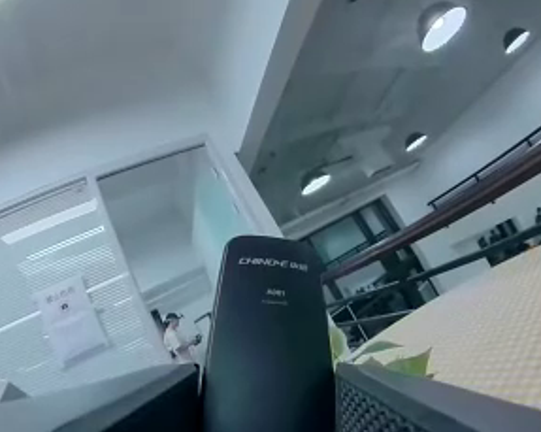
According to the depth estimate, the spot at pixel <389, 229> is 6.03 m from the camera.
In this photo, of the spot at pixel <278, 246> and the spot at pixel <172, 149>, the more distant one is the spot at pixel <172, 149>.
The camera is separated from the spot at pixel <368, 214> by 6.18 m.
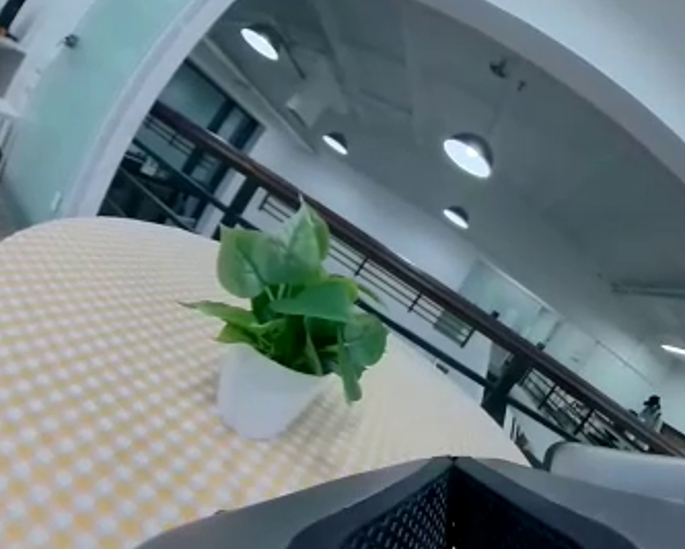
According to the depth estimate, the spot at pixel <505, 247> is 4.73 m from the camera.
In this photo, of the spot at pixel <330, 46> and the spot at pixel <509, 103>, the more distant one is the spot at pixel <330, 46>.
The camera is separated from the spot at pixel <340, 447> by 0.34 m.
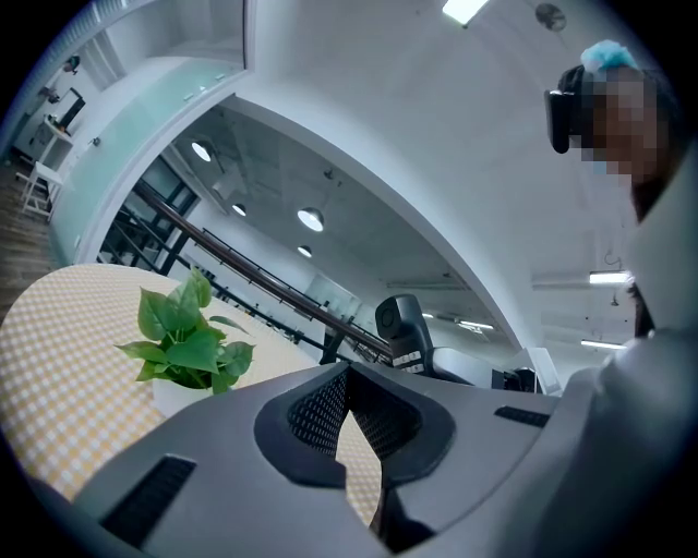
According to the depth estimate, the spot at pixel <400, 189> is 1.30 m from the camera.
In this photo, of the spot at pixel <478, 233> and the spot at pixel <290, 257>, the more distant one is the spot at pixel <290, 257>.
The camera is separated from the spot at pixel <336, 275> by 5.55 m.
